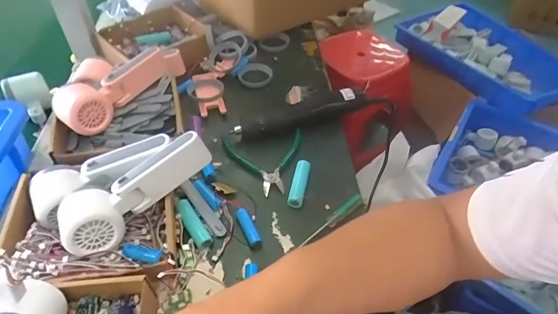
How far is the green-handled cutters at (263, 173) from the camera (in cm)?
51.0
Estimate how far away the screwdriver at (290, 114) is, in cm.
55.9
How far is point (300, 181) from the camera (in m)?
0.479
